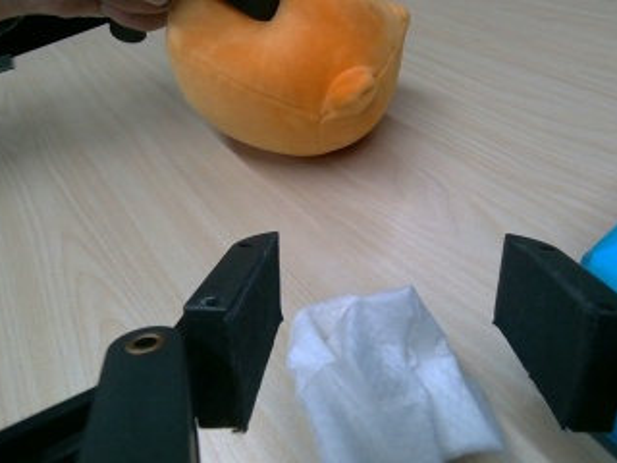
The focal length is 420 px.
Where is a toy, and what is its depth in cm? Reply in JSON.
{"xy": [288, 78], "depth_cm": 22.1}
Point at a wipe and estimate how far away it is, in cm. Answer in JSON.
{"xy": [396, 408], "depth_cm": 12.7}
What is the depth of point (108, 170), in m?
0.299
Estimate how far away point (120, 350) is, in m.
0.064
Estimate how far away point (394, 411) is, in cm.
12.6
